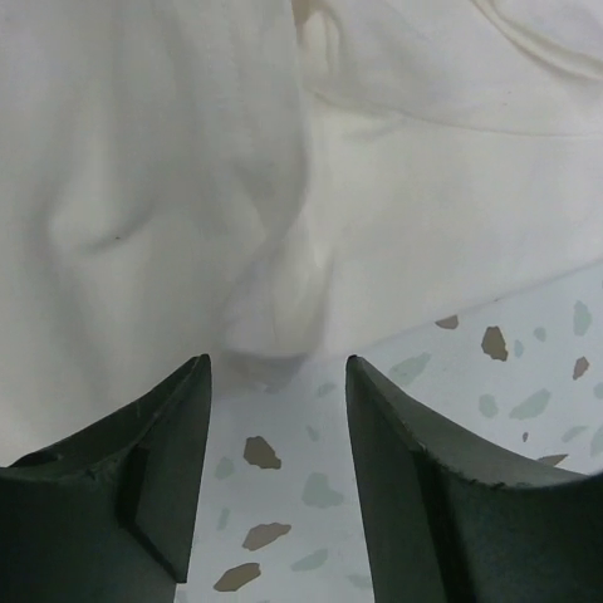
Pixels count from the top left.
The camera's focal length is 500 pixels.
### Do I correct left or right to get aligned with the white cloth @ x=113, y=194?
A: left
B: right
A

### The white cloth @ x=113, y=194 — how far ahead of the fingertips along the approach axis?
A: 89 millimetres
B: 60 millimetres
C: 41 millimetres
D: 28 millimetres
C

